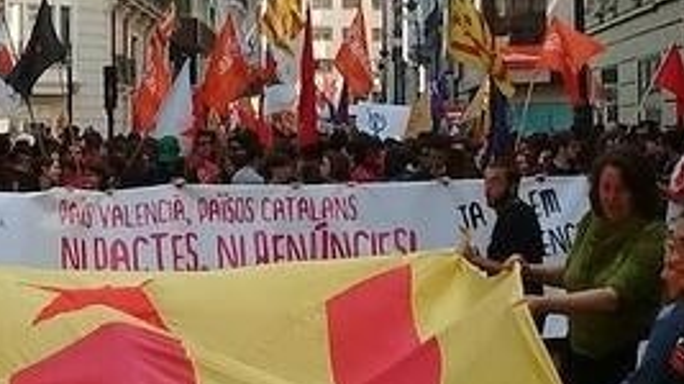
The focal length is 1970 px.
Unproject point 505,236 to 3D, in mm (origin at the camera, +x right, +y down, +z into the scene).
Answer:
(848, 233, 10291)

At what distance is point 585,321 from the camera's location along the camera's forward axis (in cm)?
751

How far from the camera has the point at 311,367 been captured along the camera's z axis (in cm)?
786

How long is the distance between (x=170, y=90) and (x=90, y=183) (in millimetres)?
11714

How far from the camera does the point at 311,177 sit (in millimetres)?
14076

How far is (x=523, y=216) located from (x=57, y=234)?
3471 mm

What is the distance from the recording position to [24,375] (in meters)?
5.62

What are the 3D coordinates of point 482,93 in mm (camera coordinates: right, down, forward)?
(2279, -1601, 32171)

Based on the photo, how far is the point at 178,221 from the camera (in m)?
12.6

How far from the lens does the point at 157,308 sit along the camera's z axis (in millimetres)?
8231

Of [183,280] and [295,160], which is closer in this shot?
[183,280]

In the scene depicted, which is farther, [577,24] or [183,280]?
[577,24]

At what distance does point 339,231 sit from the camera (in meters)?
12.5

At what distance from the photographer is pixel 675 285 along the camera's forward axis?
17.8ft

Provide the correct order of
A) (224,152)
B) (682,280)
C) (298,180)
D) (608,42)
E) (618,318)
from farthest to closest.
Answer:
1. (608,42)
2. (224,152)
3. (298,180)
4. (618,318)
5. (682,280)

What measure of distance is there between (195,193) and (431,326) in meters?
4.89

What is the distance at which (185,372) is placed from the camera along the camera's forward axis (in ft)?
18.3

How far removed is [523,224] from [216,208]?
9.44ft

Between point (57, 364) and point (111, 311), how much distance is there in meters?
1.67

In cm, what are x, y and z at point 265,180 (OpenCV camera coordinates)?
(-58, -9, 1486)

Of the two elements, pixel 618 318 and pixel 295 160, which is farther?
pixel 295 160

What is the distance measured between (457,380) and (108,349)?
202 cm

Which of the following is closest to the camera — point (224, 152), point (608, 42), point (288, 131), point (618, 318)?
point (618, 318)
